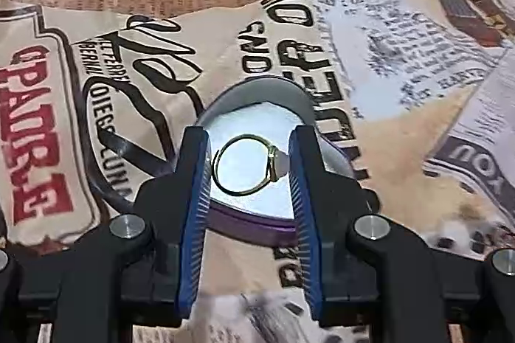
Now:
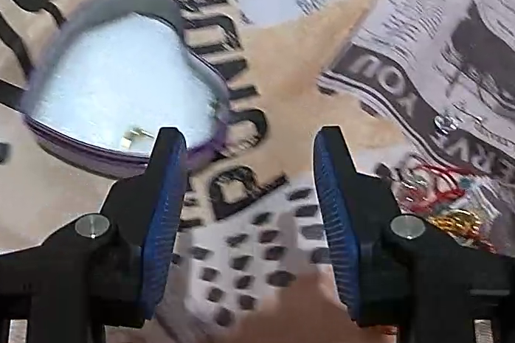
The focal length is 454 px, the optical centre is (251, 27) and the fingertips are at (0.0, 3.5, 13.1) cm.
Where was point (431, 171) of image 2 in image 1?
out of view
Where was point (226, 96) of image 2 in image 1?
[350, 175]
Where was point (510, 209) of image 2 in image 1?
out of view
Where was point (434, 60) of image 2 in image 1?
out of view
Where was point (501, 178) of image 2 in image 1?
out of view
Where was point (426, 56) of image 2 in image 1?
[509, 146]
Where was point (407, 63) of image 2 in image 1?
[496, 151]
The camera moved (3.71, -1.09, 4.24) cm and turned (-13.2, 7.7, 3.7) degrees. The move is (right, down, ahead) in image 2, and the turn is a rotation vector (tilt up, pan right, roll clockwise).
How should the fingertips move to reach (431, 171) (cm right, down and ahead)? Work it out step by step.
Match in image 1: out of view, so can't triangulate
Estimated depth ~ 20.0 cm
Right of the camera ~ 8.7 cm
Down from the camera ~ 7.0 cm
From the fingertips = (right, down, depth) - fingertips = (8.7, 7.0, 20.0) - (0.0, 3.5, 13.1) = (8.7, 3.5, 6.9) cm
Between the fingers? no
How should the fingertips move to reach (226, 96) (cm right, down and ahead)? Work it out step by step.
Match in image 1: (350, 175)
Lens distortion: too large to triangulate
Estimated depth ~ 21.7 cm
Right of the camera = (x - centre x) * depth / focal length = (226 - 251) * 21.7 / 454 = -1.2 cm
Down from the camera = (y - centre y) * depth / focal length = (96 - 27) * 21.7 / 454 = 3.3 cm
From the fingertips = (right, down, depth) - fingertips = (-1.2, 3.3, 21.7) - (0.0, 3.5, 13.1) = (-1.2, -0.2, 8.6) cm
Between the fingers? no
